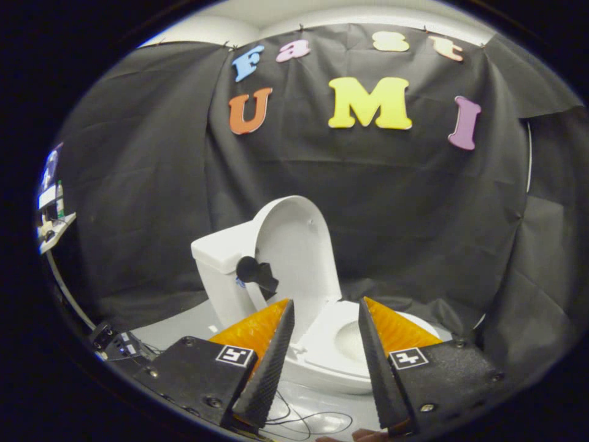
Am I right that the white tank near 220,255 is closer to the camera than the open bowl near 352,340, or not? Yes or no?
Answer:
yes
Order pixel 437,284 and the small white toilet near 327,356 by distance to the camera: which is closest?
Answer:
the small white toilet near 327,356
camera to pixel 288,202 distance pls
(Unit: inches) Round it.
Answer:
approx. 19 in
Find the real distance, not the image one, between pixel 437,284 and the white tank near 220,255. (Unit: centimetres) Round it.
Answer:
approx. 117 cm
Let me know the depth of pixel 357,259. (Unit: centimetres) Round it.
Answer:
approx. 111 cm
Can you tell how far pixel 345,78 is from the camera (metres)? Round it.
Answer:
approx. 0.75 m
